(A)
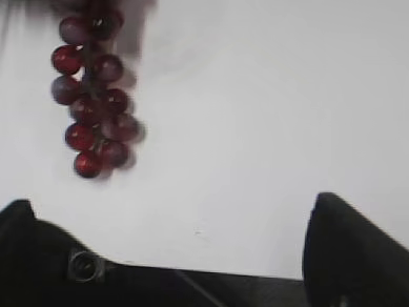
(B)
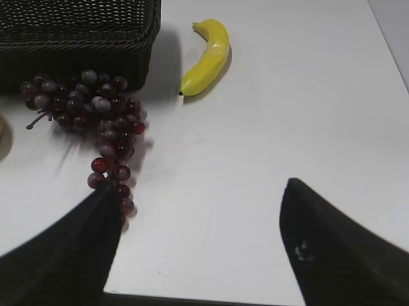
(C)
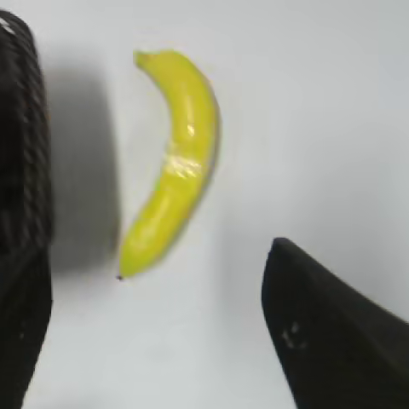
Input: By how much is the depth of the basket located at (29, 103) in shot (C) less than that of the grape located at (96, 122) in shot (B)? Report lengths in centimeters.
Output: 12.6 cm
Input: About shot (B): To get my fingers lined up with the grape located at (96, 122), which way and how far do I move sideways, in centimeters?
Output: Left by 12.1 cm
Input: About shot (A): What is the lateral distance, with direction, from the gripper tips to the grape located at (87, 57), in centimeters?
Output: Left by 4.6 cm
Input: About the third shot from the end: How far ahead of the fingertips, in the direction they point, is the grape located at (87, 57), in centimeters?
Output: ~18.9 cm
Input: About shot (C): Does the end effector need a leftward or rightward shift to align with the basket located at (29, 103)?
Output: Left
